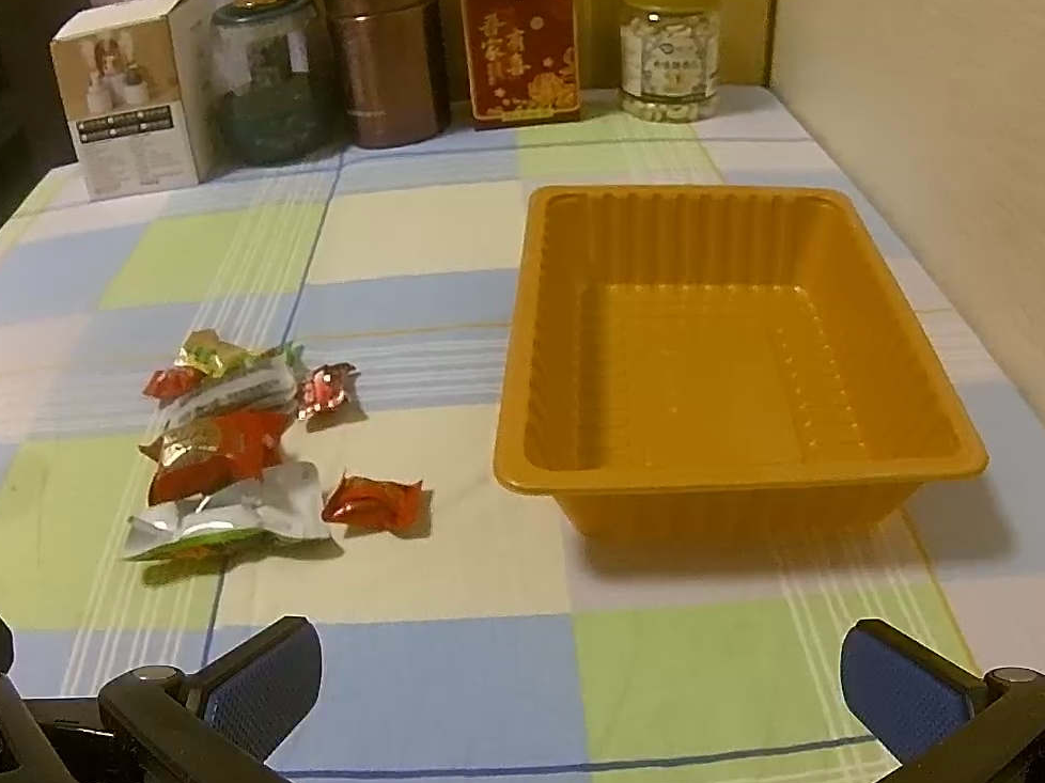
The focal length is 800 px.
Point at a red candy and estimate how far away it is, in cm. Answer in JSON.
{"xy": [360, 502], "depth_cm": 38.0}
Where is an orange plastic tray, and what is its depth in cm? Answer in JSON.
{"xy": [722, 362], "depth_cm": 47.0}
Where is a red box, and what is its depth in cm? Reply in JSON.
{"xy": [520, 25], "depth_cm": 67.1}
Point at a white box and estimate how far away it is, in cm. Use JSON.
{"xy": [129, 63], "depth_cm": 59.5}
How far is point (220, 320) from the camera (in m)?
0.528
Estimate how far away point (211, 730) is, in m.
0.075
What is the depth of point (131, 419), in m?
0.452
